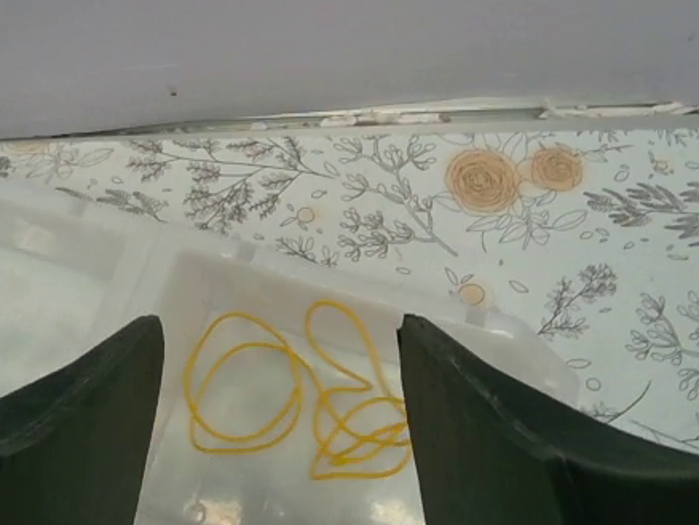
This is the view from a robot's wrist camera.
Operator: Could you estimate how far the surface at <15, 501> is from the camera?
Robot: Close to 6.6 cm.
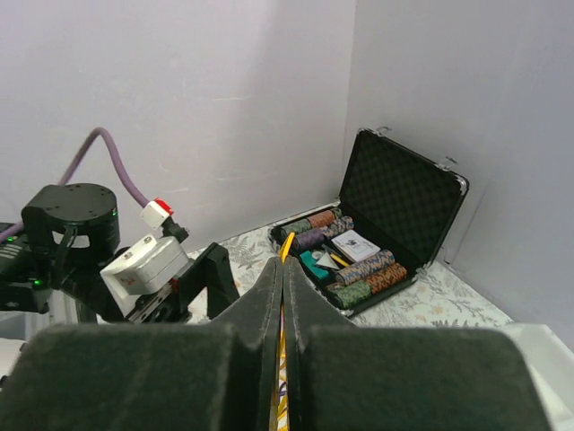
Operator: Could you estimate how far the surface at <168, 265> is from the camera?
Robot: Close to 26.2 cm.
